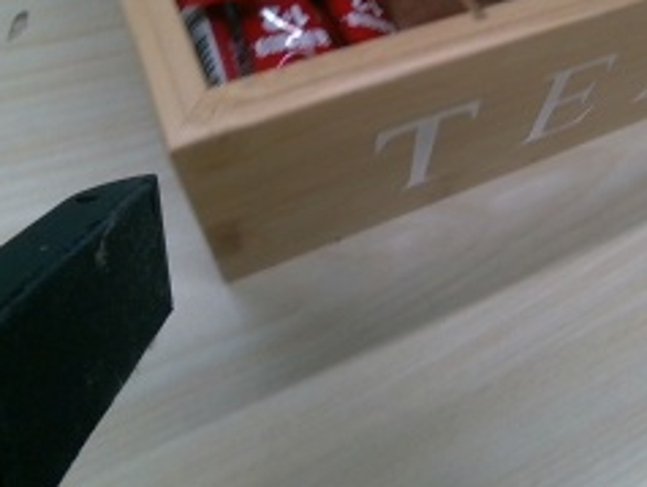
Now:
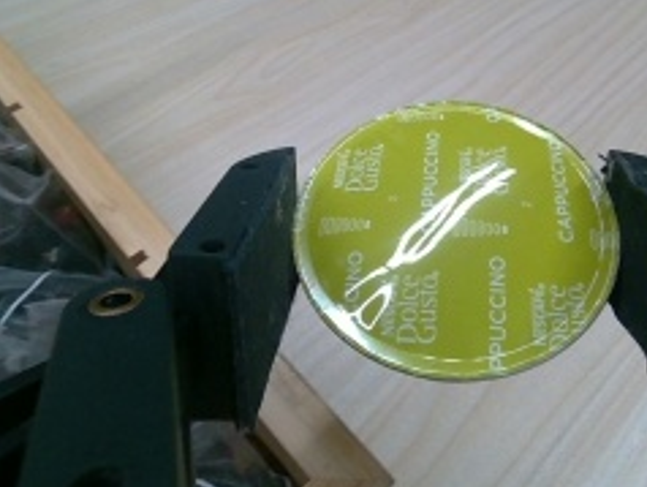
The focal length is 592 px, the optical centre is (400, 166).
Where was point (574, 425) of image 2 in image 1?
out of view
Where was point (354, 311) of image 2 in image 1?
moved
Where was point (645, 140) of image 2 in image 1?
out of view
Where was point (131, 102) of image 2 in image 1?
out of view
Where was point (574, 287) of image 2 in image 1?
moved
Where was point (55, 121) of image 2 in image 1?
out of view
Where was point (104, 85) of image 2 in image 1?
out of view
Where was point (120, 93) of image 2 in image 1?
out of view
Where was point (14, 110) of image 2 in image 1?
out of view
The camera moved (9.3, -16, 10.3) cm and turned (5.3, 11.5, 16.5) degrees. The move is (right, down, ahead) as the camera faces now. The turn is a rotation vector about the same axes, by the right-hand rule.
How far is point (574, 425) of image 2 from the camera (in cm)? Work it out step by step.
Match in image 1: out of view, so can't triangulate
Depth ≈ 20.0 cm
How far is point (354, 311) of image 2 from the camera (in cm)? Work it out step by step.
Match in image 1: it moved, so can't triangulate
Depth ≈ 7.8 cm
